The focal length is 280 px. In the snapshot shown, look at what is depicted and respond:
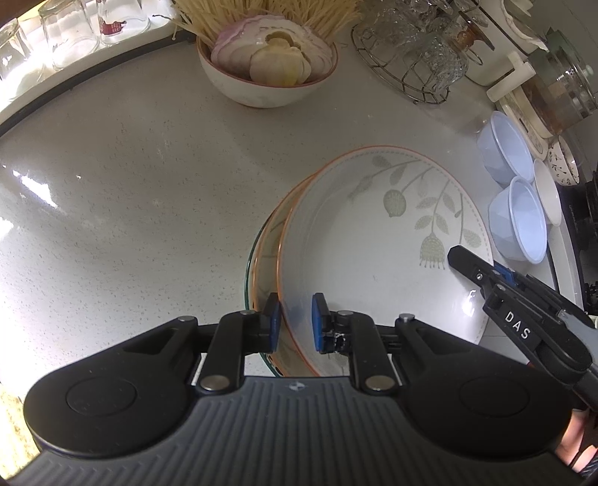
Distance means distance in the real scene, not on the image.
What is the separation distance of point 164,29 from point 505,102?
1.777 feet

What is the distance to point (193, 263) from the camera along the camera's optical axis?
0.642 ft

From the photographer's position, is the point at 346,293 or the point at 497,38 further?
the point at 497,38

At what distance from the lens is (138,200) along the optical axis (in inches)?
7.52

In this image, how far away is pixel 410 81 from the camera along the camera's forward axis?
12.12 inches

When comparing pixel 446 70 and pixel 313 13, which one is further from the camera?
pixel 446 70

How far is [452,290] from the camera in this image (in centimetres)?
20.6

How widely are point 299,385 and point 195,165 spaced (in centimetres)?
19.8

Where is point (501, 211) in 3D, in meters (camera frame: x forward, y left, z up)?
(0.283, -0.254, 0.029)

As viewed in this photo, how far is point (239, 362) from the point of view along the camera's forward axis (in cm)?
6.8

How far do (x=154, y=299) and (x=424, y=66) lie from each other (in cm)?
36.4

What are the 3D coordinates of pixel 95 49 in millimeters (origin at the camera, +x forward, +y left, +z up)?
(186, 215, 196)

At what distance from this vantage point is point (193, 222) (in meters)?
0.20

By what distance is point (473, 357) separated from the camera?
0.06m

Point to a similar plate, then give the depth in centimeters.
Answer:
[270, 239], 16.3 centimeters

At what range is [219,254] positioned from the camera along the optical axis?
20.3 centimetres

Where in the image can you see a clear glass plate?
[249,269]

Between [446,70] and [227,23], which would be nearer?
[227,23]

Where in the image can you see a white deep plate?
[374, 231]

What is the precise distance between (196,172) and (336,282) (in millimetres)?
138
